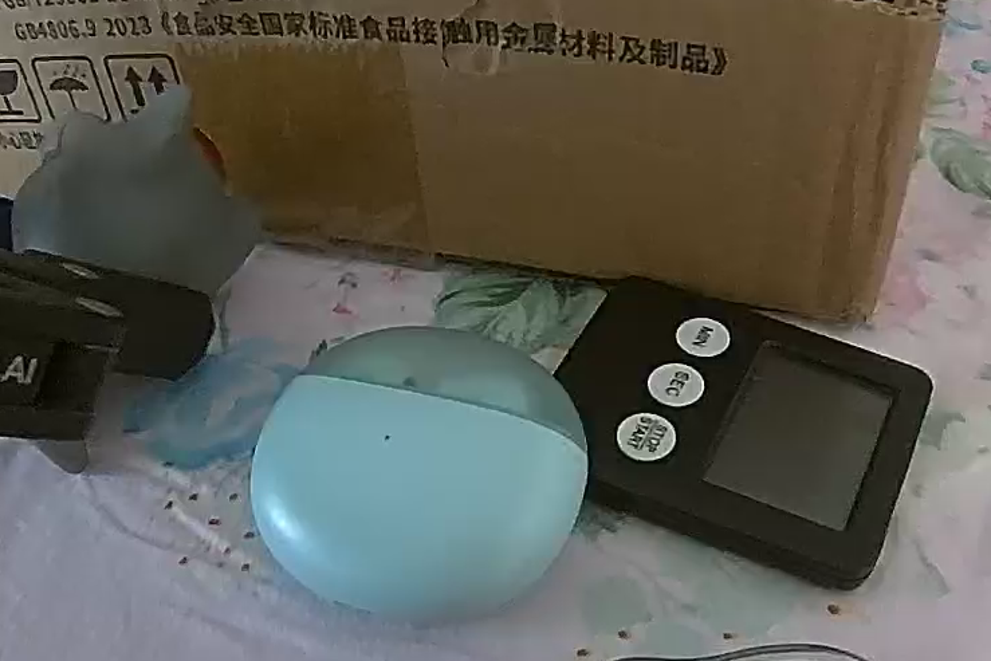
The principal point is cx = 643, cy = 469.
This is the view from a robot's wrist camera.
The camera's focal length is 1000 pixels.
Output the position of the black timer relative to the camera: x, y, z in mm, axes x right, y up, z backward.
(24, 6, -181)
